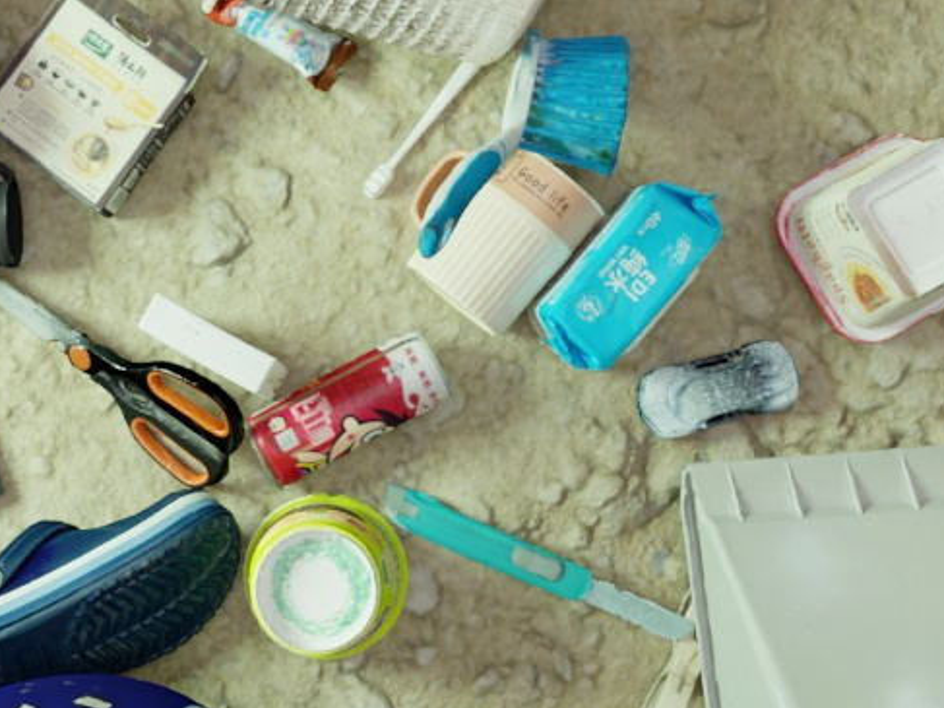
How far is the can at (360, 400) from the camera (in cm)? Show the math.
Edge pixels: (260, 454), (438, 360)
Actual size across the view ~ 13.3 cm
Apparent size = sqrt((438 - 260)**2 + (454 - 360)**2) = 201 px
Focal length ~ 1780 px
Distance from the camera = focal length * actual size / apparent size = 1780 * 13.3 / 201 = 117.8 cm
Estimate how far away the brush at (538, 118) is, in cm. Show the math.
Edge pixels: (558, 38), (429, 257)
Actual size across the view ~ 15.3 cm
Apparent size = sqrt((558 - 429)**2 + (257 - 38)**2) = 254 px
Distance from the camera = focal length * actual size / apparent size = 1780 * 15.3 / 254 = 107.2 cm
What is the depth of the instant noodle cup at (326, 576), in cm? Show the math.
Edge pixels: (326, 494), (326, 660)
Actual size across the view ~ 10.6 cm
Apparent size = 660 - 494 = 166 px
Distance from the camera = focal length * actual size / apparent size = 1780 * 10.6 / 166 = 113.7 cm
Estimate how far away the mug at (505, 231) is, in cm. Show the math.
Edge pixels: (566, 173), (449, 304)
Actual size across the view ~ 11.6 cm
Apparent size = sqrt((566 - 449)**2 + (304 - 173)**2) = 176 px
Distance from the camera = focal length * actual size / apparent size = 1780 * 11.6 / 176 = 117.3 cm
